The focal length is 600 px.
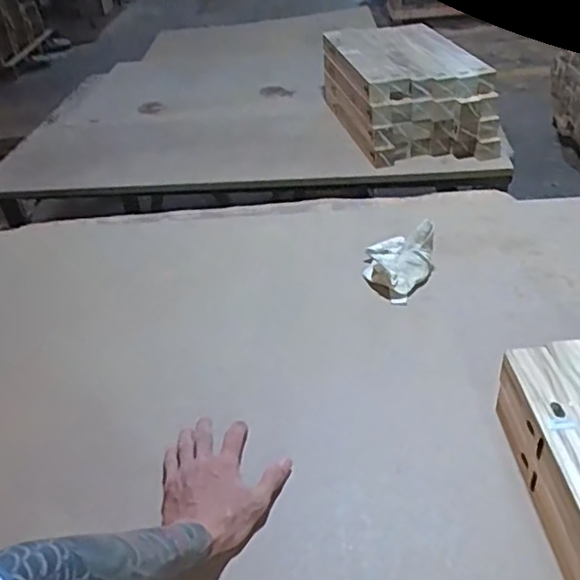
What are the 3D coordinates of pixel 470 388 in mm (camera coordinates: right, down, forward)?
(218, 118, 727)

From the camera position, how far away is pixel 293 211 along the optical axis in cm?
109.8

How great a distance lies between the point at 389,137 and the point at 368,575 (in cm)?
96.0

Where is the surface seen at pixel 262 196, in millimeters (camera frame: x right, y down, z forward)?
(-61, -208, 1335)

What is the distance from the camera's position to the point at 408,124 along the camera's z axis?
4.266ft

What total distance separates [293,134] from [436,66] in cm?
35.6

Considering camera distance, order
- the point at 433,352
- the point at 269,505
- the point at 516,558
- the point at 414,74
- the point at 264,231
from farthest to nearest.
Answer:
the point at 414,74
the point at 264,231
the point at 433,352
the point at 269,505
the point at 516,558

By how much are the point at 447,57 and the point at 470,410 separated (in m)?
0.916

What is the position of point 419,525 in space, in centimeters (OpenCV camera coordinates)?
(12.6, 23.0, 58.8)

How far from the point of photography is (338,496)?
2.055ft

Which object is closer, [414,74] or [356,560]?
[356,560]

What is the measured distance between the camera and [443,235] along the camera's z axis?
3.173 feet

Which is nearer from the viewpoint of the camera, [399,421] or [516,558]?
[516,558]

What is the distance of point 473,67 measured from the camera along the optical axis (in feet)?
4.179

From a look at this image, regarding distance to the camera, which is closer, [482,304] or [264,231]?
[482,304]

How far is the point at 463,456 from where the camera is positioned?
2.117 feet

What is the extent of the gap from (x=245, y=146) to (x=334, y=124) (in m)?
0.334

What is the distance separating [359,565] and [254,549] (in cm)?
10.2

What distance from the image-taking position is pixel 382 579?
1.807 feet

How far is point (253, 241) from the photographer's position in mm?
1033

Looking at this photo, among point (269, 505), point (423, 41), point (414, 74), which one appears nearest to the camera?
point (269, 505)

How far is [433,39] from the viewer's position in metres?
1.437

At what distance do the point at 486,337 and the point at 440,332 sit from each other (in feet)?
0.194
